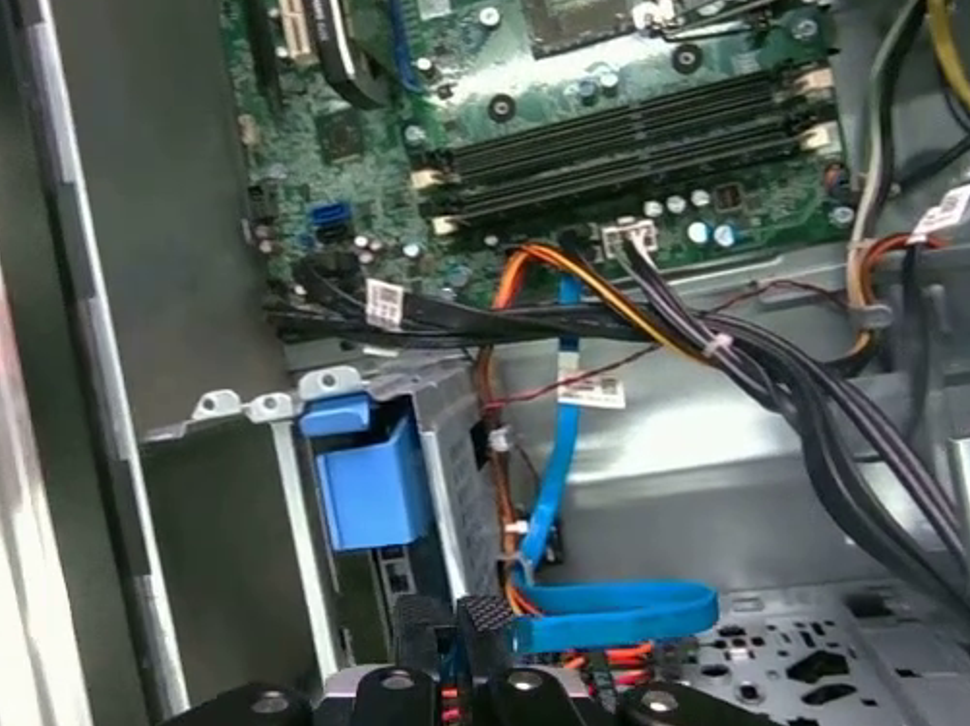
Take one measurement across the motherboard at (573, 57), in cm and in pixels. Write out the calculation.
Actual span ≈ 24.9 cm
Endpoints: (235, 96), (829, 28)
Apparent span = √((829 - 235)² + (96 - 28)²) = 598 px
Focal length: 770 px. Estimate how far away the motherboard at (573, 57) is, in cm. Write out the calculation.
Distance = focal length × actual span / apparent span = 770 × 24.9 / 598 = 32.1 cm
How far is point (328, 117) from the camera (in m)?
0.344
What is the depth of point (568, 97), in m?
0.316
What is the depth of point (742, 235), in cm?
30.0
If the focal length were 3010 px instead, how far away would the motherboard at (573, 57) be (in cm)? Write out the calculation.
Distance = focal length × actual span / apparent span = 3010 × 24.9 / 598 = 125.3 cm
